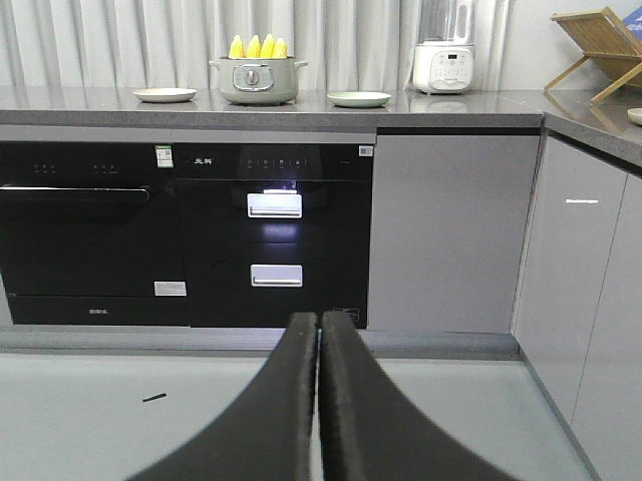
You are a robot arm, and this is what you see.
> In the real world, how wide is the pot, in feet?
0.4 ft
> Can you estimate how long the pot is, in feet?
0.8 ft
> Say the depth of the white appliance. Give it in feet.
5.7 ft
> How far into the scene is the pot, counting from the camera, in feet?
4.8 ft
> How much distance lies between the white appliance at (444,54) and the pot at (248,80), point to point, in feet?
2.4 ft
